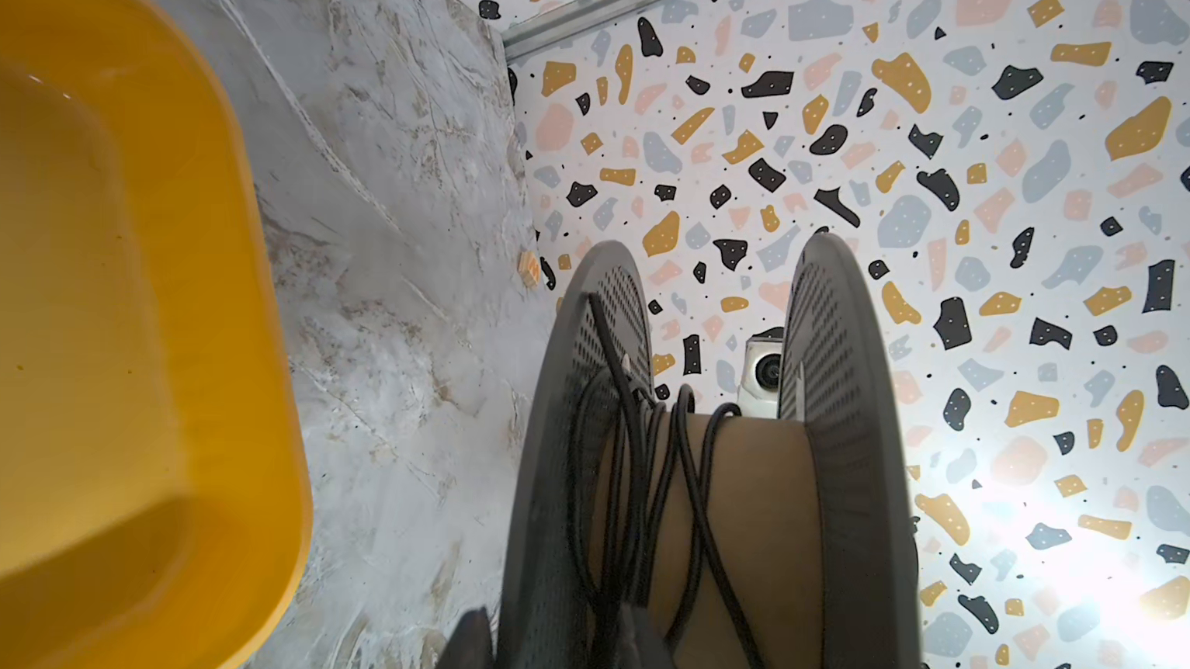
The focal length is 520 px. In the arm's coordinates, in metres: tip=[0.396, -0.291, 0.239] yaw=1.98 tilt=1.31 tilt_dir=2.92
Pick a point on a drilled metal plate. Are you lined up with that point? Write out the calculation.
Drilled metal plate: at (543, 615)
Spot straight below the gripper: (547, 649)
Error right in the image ~ -0.003 m
Error up in the image ~ 0.005 m
Image right, in the arm's axes = (cos(yaw), sin(yaw)) = (cos(1.98), sin(1.98)) = (-0.398, 0.917)
Image up, in the arm's axes = (-sin(yaw), cos(yaw)) = (-0.917, -0.398)
Move = error right * image right + error up * image up = -0.003 * (-0.398, 0.917) + 0.005 * (-0.917, -0.398) = (-0.003, -0.005) m
Goal = tip + move = (0.396, -0.291) + (-0.003, -0.005) = (0.393, -0.296) m
Distance to move = sqrt((-0.003)**2 + (-0.005)**2) = 0.006 m
Lined up (within 0.02 m)? 0.006 < 0.02, so yes
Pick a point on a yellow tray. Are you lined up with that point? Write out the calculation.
Yellow tray: at (72, 514)
Spot straight below the gripper: (547, 649)
Error right in the image ~ 0.021 m, after correcting for the viewing angle (in raw pixels, the point is left of the landing spot)
Error up in the image ~ 0.039 m
Image right, in the arm's axes = (cos(yaw), sin(yaw)) = (cos(1.98), sin(1.98)) = (-0.398, 0.917)
Image up, in the arm's axes = (-sin(yaw), cos(yaw)) = (-0.917, -0.398)
Move = error right * image right + error up * image up = 0.021 * (-0.398, 0.917) + 0.039 * (-0.917, -0.398) = (-0.044, 0.004) m
Goal = tip + move = (0.396, -0.291) + (-0.044, 0.004) = (0.352, -0.287) m
Distance to move = sqrt((-0.044)**2 + 0.004**2) = 0.044 m
Lined up (within 0.02 m)? 0.044 >= 0.02, so no
